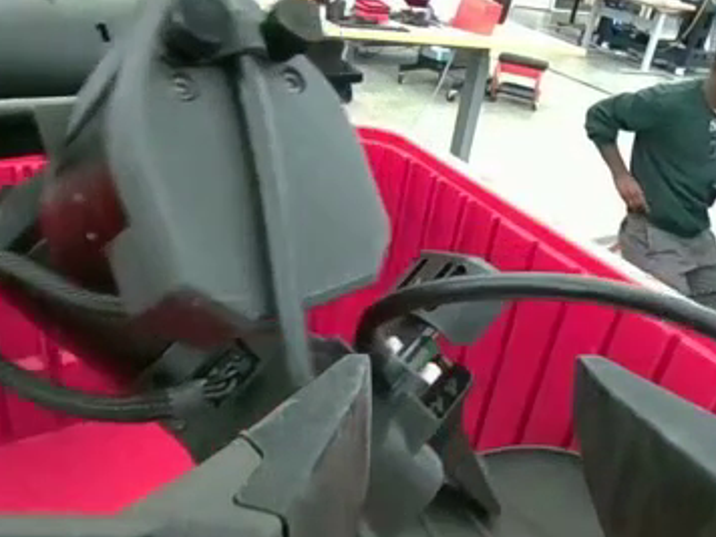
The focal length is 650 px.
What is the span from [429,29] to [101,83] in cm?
257.8

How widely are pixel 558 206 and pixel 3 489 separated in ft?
9.231

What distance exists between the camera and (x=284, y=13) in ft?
0.497

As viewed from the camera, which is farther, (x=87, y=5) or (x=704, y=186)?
(x=704, y=186)

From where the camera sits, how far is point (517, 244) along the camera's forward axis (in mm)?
374

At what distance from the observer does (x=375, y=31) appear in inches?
94.23

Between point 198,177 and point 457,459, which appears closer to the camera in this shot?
point 198,177

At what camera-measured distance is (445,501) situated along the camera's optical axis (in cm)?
27.6

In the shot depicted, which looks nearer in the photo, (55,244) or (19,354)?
(55,244)

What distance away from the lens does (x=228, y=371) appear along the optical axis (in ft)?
0.662

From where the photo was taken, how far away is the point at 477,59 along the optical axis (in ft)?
9.302

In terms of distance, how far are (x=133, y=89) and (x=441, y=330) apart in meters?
0.140

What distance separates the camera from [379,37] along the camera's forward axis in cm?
235.9

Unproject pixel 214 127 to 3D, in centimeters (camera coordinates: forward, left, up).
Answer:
(14.4, 3.1, 3.0)

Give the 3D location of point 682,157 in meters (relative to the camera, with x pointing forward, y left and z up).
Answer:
(1.948, -1.010, 0.344)

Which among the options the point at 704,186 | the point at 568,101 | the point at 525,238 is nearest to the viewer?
the point at 525,238

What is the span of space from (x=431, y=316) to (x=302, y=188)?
0.315 ft

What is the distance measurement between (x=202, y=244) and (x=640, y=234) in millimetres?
2178

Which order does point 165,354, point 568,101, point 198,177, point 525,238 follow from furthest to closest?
1. point 568,101
2. point 525,238
3. point 165,354
4. point 198,177

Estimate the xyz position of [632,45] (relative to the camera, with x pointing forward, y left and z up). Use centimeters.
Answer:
(557.7, -243.2, 197.7)

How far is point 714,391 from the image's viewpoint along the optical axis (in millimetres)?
279

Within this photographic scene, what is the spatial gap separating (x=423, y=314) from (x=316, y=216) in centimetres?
8.9

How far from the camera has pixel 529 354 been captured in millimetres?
379
